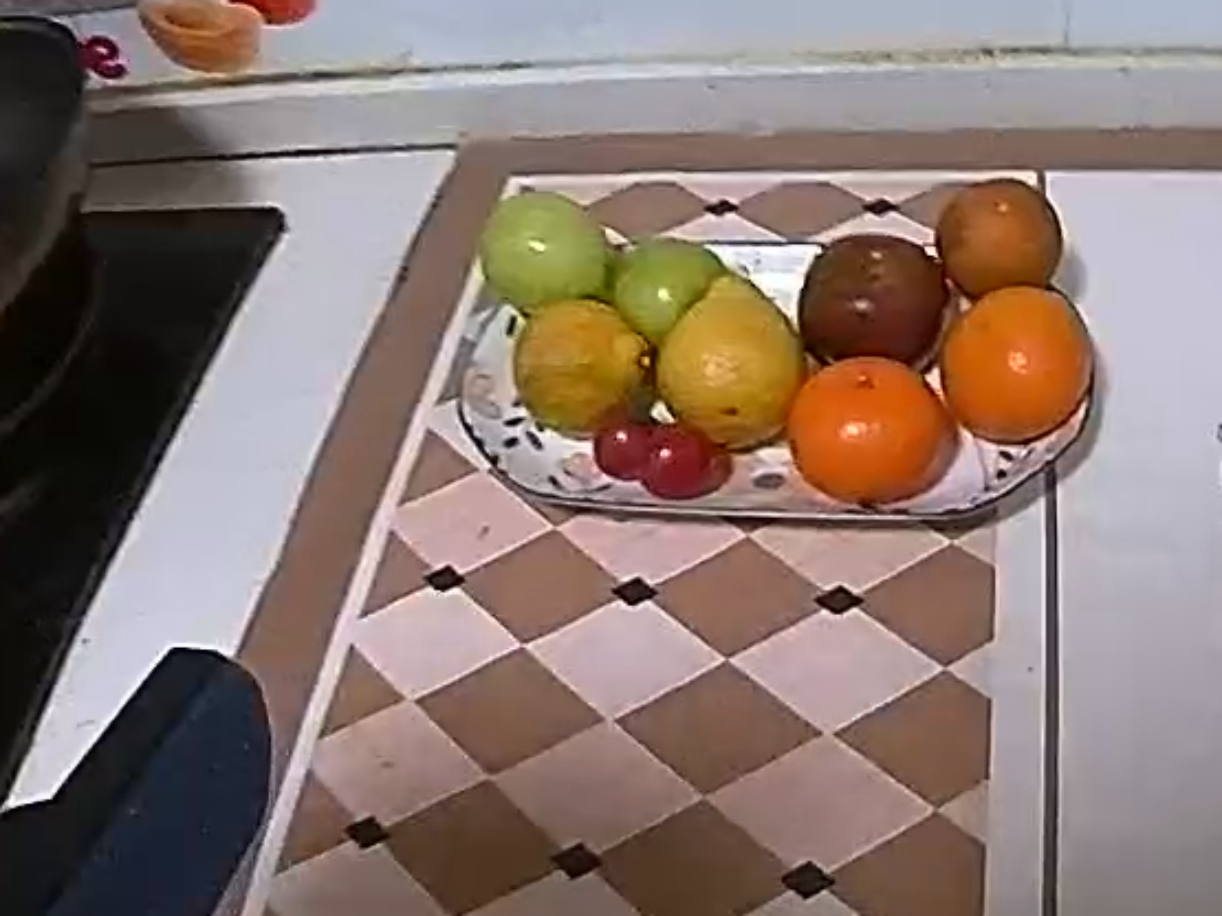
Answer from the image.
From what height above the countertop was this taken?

45.1 cm.

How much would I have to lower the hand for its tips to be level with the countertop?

33.7 cm.

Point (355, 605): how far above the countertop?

0.0 cm.

